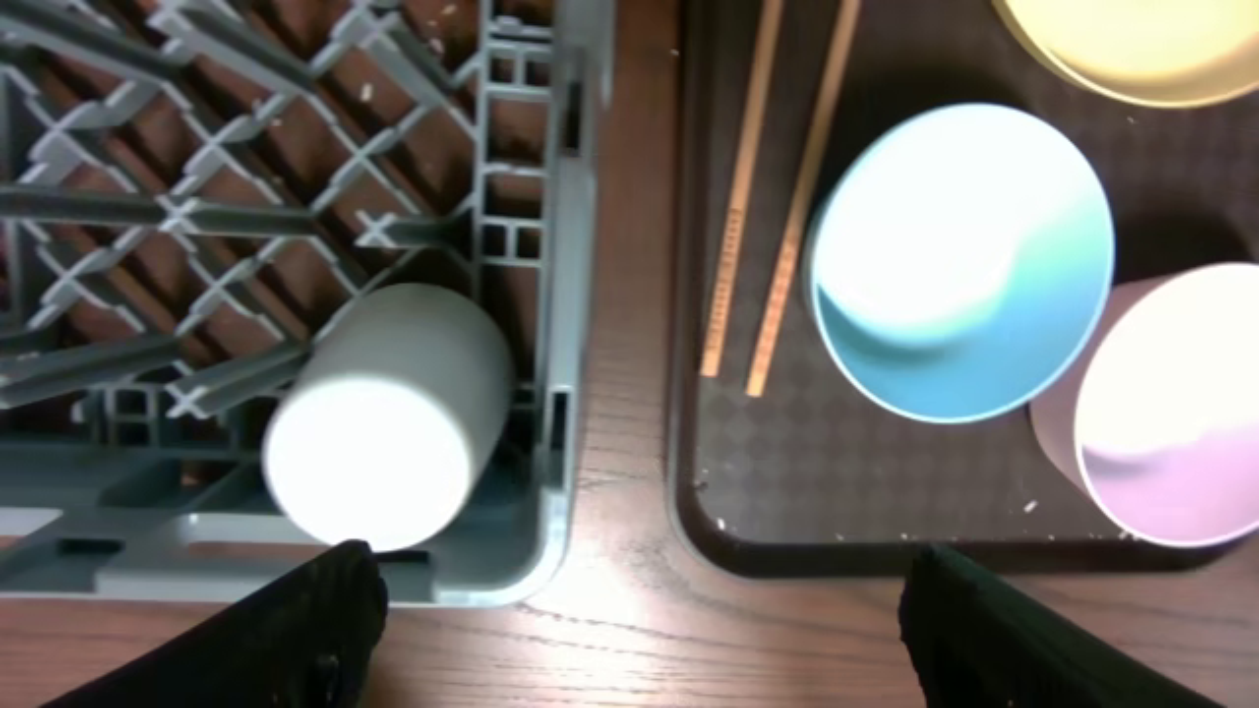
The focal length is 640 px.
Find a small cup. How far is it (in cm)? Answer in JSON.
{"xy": [390, 415], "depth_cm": 17.4}
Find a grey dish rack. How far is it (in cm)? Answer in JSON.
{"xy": [142, 520], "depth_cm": 21.1}
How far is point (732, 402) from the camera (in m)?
0.288
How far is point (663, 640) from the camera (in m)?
0.311
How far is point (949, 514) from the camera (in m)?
0.308
